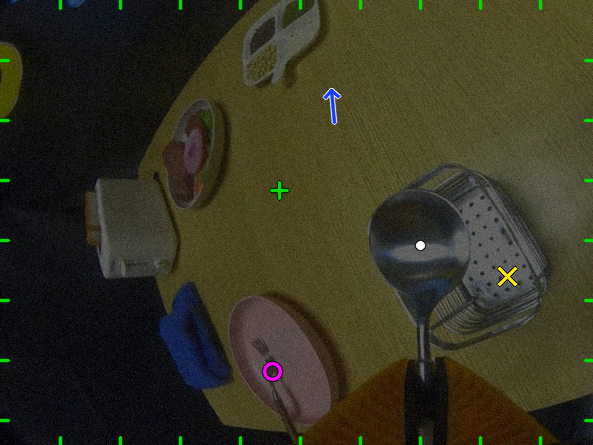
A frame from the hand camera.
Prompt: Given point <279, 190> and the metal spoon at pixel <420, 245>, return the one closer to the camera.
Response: the metal spoon at pixel <420, 245>

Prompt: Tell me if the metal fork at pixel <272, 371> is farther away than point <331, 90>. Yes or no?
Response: yes

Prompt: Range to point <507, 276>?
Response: 21.7 cm

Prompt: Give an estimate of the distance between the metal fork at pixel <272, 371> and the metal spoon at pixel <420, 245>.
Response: 39.7 cm

